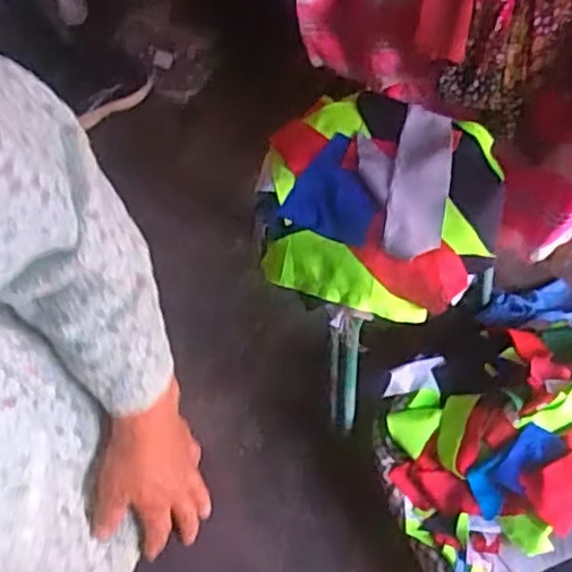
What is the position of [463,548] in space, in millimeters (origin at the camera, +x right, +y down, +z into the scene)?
(255, 375, 1053)

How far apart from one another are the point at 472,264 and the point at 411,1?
0.350 meters

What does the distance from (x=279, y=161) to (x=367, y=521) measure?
557mm

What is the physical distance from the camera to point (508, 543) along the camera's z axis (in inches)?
40.80

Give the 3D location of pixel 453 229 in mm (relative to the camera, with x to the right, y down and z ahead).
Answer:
(205, -69, 881)

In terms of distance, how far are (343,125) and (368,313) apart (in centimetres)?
25.7

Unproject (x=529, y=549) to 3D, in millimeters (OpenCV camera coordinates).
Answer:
(341, 368, 1022)

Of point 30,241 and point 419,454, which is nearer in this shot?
point 30,241

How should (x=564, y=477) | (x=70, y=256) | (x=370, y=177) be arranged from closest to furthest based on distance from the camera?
(x=70, y=256) → (x=370, y=177) → (x=564, y=477)

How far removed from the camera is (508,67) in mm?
924

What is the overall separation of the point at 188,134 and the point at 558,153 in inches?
28.66

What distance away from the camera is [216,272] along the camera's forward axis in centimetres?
132.5

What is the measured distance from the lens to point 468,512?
106.8 cm

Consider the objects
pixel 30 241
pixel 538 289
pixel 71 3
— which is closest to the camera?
pixel 30 241

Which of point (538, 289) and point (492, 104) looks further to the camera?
point (538, 289)

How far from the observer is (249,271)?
4.347ft

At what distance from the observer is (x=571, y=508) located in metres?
1.029

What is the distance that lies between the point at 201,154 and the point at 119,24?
15.81 inches

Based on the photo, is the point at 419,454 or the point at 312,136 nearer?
the point at 312,136

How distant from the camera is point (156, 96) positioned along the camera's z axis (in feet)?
4.911

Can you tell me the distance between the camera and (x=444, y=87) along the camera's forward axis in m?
0.981

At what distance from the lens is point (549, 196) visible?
1.005 metres

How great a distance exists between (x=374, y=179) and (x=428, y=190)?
2.74 inches
